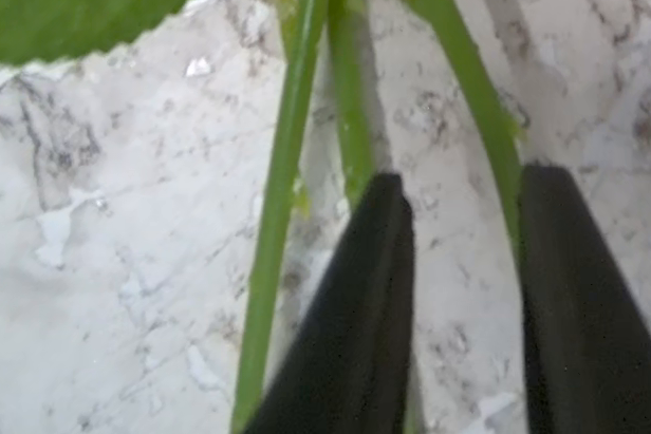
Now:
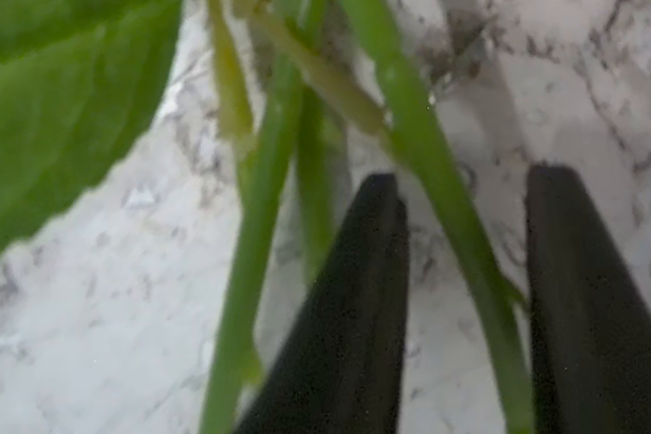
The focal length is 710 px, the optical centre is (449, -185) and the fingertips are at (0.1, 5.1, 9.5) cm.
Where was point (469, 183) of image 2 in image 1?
[476, 41]
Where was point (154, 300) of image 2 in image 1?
[212, 159]
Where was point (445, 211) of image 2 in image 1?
[457, 64]
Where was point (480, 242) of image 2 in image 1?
[487, 88]
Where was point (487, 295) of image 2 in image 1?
[494, 140]
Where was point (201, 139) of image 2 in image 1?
[248, 17]
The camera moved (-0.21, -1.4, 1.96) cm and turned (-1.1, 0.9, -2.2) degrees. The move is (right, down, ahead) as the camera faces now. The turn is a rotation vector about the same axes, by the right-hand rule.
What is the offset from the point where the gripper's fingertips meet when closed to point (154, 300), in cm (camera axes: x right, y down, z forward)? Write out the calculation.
Match in image 1: (212, 159)
Lens distortion: small
Corrected for the turn = (212, 159) rotated by (1.1, -0.9, 2.2) degrees = (189, 135)
Disparity in y = 135 - 300 = -165 px
Pixels from centre = 135 - (-185) = 320 px
Depth = (focal length * move down - pixels from centre * move ahead) / disparity = (710 * (-1.4) - 320 * 1.96) / (-165) = (-994 - 627.2) / (-165) = -1621.2 / (-165) = 9.8 cm
Right of the camera ~ -4.1 cm
Down from the camera ~ 6.3 cm
From the fingertips = (right, down, depth) - fingertips = (-4.1, 6.3, 9.8) - (0.1, 5.1, 9.5) = (-4.2, 1.2, 0.3) cm
Would the fingertips close on that exact spot? maybe
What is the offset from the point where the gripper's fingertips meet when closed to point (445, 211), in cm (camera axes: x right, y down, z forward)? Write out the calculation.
Match in image 1: (457, 64)
Lens distortion: small
Corrected for the turn = (457, 64) rotated by (1.1, -0.9, 2.2) degrees = (437, 49)
Disparity in y = 49 - 211 = -162 px
Pixels from centre = 49 - (-185) = 234 px
Depth = (focal length * move down - pixels from centre * move ahead) / disparity = (710 * (-1.4) - 234 * 1.96) / (-162) = (-994 - 458.64) / (-162) = -1452.64 / (-162) = 9.0 cm
Right of the camera ~ -0.1 cm
Down from the camera ~ 4.7 cm
From the fingertips = (right, down, depth) - fingertips = (-0.1, 4.7, 9.0) - (0.1, 5.1, 9.5) = (-0.2, -0.4, -0.5) cm
Would the fingertips close on that exact spot? yes
